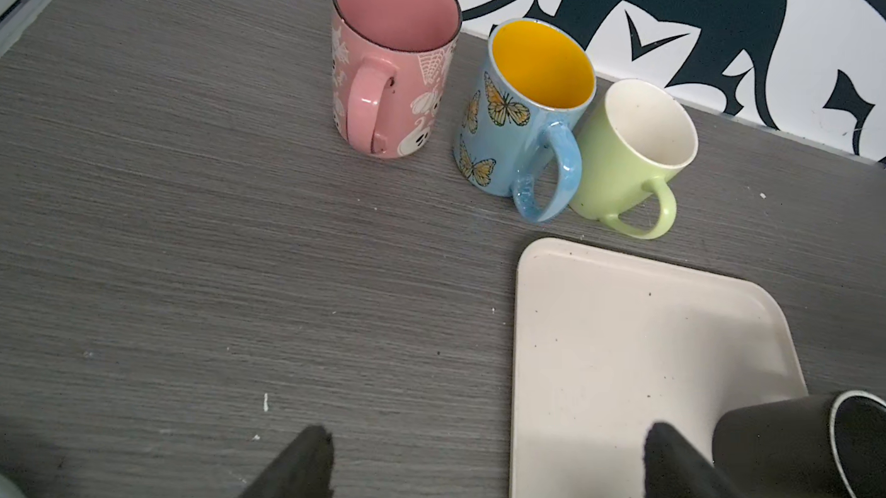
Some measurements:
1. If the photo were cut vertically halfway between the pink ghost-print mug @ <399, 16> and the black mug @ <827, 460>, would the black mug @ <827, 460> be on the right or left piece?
right
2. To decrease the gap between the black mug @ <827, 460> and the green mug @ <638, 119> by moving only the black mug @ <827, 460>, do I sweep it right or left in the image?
left
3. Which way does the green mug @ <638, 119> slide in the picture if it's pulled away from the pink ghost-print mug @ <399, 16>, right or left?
right
